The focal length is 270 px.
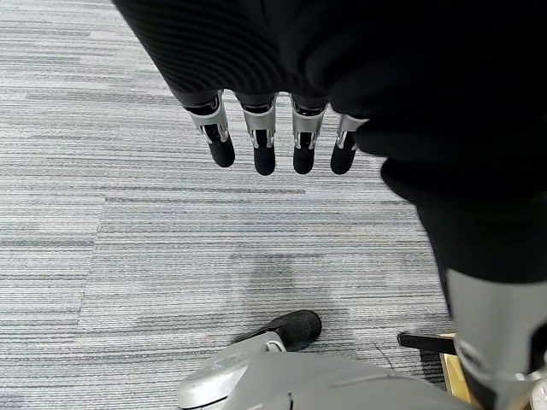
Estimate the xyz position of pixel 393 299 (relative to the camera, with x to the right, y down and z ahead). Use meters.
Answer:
(0.258, 0.180, 0.608)

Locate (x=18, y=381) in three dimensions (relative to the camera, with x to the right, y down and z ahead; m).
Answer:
(-0.475, 0.294, 0.478)

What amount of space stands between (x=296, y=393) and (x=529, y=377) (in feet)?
0.345

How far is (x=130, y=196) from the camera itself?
0.621 metres

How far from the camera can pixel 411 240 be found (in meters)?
0.665

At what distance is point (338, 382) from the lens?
0.442 feet

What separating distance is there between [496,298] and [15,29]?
1.221m

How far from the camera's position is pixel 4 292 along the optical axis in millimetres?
526

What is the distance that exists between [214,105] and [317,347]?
1.794ft

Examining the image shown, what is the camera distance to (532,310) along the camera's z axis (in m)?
0.069

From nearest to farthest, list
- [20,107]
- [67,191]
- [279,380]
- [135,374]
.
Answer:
[279,380]
[135,374]
[67,191]
[20,107]

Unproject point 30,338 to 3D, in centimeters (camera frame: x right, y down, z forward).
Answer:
(-47.2, 22.5, 50.4)

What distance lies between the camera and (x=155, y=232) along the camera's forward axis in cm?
59.8

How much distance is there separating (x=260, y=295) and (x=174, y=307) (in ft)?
0.577

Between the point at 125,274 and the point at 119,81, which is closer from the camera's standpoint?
the point at 125,274

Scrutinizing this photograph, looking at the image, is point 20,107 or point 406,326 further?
point 20,107

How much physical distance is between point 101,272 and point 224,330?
0.284 metres

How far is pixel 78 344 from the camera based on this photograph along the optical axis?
1.671 ft

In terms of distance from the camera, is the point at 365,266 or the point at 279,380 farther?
the point at 365,266

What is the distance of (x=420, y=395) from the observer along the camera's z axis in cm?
13.4

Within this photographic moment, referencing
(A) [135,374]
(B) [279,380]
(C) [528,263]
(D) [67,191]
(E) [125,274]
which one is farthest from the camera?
(D) [67,191]

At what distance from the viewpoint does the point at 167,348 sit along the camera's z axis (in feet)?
1.716

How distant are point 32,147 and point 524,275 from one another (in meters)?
0.885
